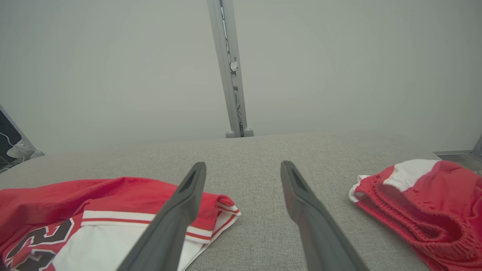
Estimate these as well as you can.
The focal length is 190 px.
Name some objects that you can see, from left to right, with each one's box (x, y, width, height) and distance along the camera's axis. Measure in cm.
1. red and white jersey: [0, 177, 241, 94]; 20.7 cm
2. grey metal post: [207, 0, 46, 138]; 54.3 cm

